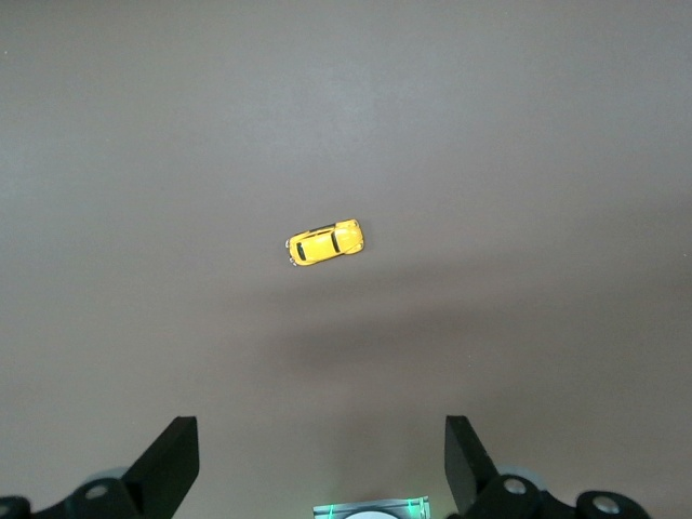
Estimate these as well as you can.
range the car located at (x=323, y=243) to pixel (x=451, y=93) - 267 mm.
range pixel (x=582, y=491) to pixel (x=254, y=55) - 836 mm.
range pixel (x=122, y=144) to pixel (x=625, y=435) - 881 mm.
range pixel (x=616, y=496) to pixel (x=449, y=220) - 521 mm.
